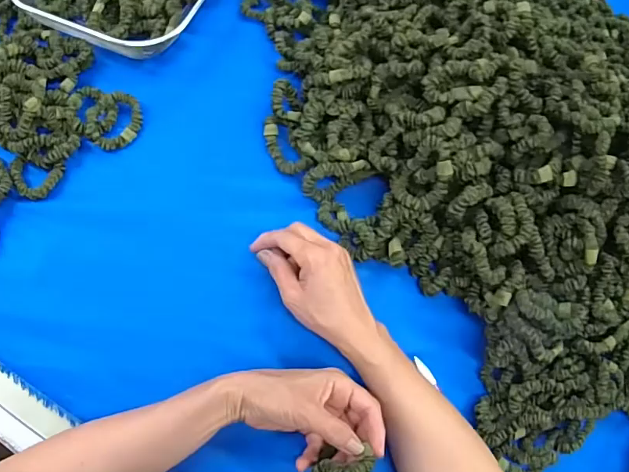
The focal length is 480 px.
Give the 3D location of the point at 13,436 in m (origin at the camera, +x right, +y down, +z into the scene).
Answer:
(-0.267, 0.205, 0.362)

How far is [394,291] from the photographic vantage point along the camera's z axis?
0.500 m

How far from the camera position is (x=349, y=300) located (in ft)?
1.395

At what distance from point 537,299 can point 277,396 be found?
0.897ft

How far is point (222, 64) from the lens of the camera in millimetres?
576

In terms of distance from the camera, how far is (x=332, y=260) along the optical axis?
426 millimetres

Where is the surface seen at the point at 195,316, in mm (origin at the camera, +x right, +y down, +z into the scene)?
(-111, 79, 450)

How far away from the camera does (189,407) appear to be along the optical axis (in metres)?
0.366

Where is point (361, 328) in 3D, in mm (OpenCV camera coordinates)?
(43, 82, 421)

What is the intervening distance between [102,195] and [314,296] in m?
0.244

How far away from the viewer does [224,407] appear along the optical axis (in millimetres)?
376

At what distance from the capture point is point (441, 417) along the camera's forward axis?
15.47 inches

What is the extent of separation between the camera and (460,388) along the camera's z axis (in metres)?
0.468

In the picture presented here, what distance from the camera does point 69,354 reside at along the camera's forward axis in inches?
15.86
